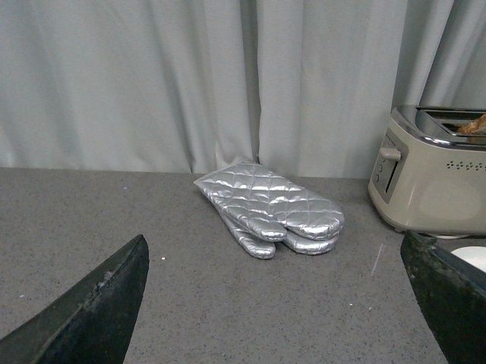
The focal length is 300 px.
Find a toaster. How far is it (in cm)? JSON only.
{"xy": [427, 183], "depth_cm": 47.2}
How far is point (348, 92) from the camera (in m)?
0.59
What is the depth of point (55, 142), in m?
0.67
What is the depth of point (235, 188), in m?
0.59
